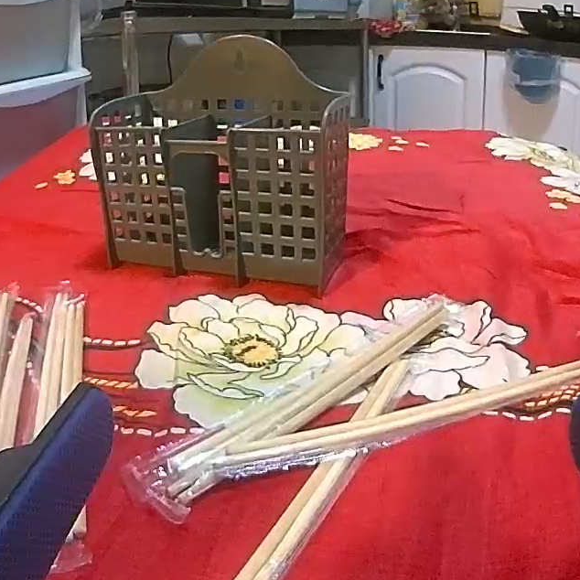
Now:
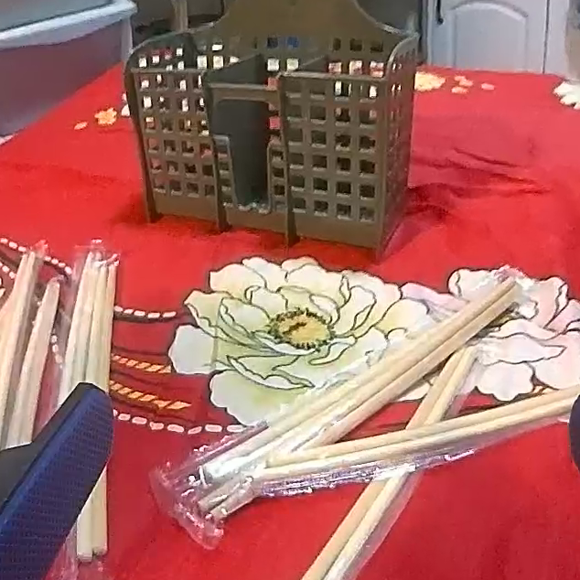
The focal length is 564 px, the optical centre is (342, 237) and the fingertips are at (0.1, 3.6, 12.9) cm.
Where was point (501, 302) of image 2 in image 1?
[430, 323]
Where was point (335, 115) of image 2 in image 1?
[278, 166]
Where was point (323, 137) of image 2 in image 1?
[267, 186]
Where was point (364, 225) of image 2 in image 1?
[306, 265]
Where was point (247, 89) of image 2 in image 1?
[200, 144]
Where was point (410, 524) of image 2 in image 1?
[355, 498]
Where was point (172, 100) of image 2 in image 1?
[131, 155]
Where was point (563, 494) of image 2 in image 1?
[492, 471]
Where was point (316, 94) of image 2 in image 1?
[260, 147]
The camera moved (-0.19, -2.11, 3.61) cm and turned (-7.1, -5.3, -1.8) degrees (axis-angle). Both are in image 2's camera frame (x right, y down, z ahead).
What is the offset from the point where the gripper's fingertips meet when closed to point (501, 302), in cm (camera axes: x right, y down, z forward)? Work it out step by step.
In image 1: (430, 323)
Lens distortion: small
Without the rotation = (430, 323) rotated by (7.1, 5.3, 1.8) degrees = (481, 257)
Parallax in y = 257 − 302 = -45 px
Pixels from centre = 257 − 237 = 20 px
Depth = (focal length × move down − pixels from centre × move ahead) ÷ parallax = (564 × (-2.11) − 20 × 3.61) ÷ (-45) = (-1190.04 − 72.2) ÷ (-45) = -1262.24 ÷ (-45) = 28.0 cm
Right of the camera ≈ 8.2 cm
Down from the camera ≈ 3.3 cm
Offset = (right, down, depth) − fingertips = (8.2, 3.3, 28.0) − (0.1, 3.6, 12.9) = (8.1, -0.3, 15.1) cm
Between the fingers? no
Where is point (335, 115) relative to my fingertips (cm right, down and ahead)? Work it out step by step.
In image 1: (278, 166)
Lens distortion: small
Without the rotation = (278, 166) rotated by (7.1, 5.3, 1.8) degrees = (333, 93)
Parallax in y = 93 − 115 = -22 px
Pixels from centre = 93 − 237 = -144 px
Depth = (focal length × move down − pixels from centre × move ahead) ÷ parallax = (564 × (-2.11) − (-144) × 3.61) ÷ (-22) = (-1190.04 − (-519.84)) ÷ (-22) = -670.2 ÷ (-22) = 30.5 cm
Right of the camera = (x − centre x) × depth ÷ focal length = (335 − 342) × 30.5 ÷ 564 = -0.4 cm
Down from the camera = (y − centre y) × depth ÷ focal length = (115 − 237) × 30.5 ÷ 564 = -6.6 cm
Offset = (right, down, depth) − fingertips = (-0.4, -6.6, 30.5) − (0.1, 3.6, 12.9) = (-0.5, -10.2, 17.6) cm
Between the fingers? no
